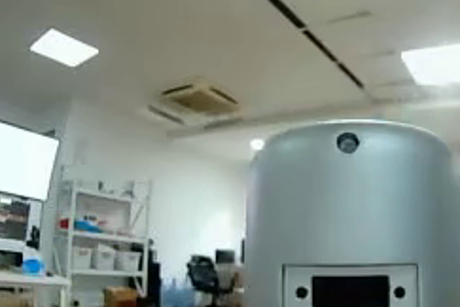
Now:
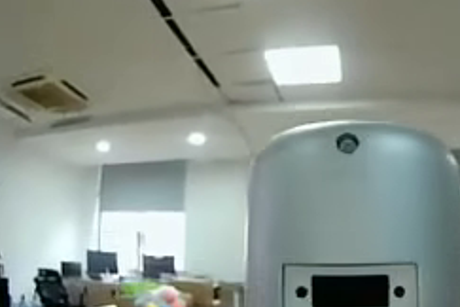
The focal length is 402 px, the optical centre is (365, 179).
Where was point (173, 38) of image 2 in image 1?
[311, 46]
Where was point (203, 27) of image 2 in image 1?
[338, 35]
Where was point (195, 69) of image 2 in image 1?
[338, 72]
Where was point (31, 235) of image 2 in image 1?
[187, 225]
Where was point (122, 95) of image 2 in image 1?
[271, 99]
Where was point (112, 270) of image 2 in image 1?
hidden
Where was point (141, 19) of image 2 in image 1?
[278, 32]
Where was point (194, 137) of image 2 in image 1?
hidden
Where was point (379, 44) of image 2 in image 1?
out of view
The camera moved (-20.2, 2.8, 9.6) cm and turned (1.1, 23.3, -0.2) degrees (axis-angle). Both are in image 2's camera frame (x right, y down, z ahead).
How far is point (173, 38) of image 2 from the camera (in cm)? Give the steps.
Match in image 1: (311, 46)
Lens distortion: too large to triangulate
Depth ~ 268.6 cm
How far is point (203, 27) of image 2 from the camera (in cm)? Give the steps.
Match in image 1: (338, 35)
Lens distortion: too large to triangulate
Depth ~ 261.2 cm
